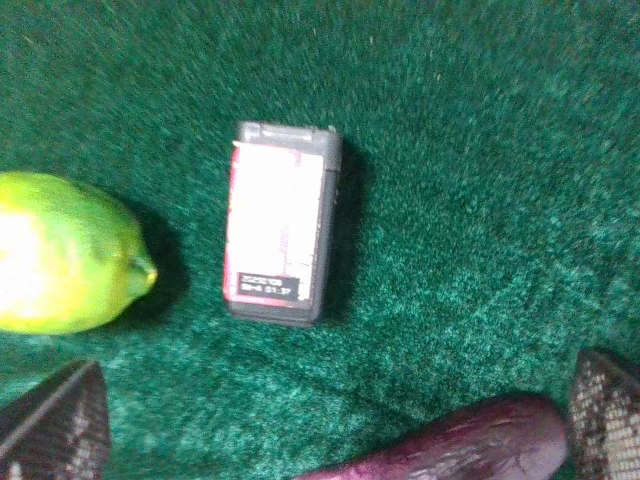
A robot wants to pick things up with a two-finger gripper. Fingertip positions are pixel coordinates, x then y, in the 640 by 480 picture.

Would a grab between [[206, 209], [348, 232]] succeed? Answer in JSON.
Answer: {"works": true}

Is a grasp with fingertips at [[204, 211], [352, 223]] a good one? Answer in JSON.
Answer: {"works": true}

